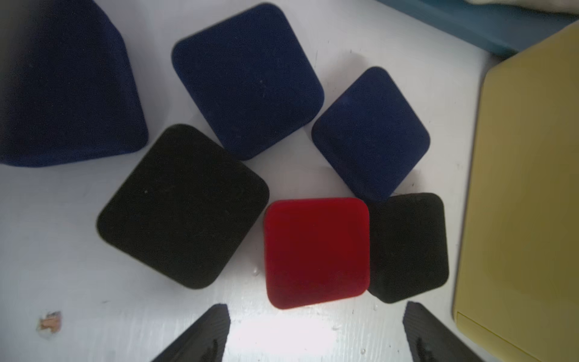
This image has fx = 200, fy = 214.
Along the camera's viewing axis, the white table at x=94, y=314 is 10 cm out.
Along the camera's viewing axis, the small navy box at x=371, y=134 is 13 cm out.
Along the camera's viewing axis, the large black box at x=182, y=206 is 10 cm out.
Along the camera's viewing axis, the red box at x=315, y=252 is 12 cm out.
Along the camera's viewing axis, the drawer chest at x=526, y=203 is 13 cm out.
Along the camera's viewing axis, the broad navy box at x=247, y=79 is 11 cm out.
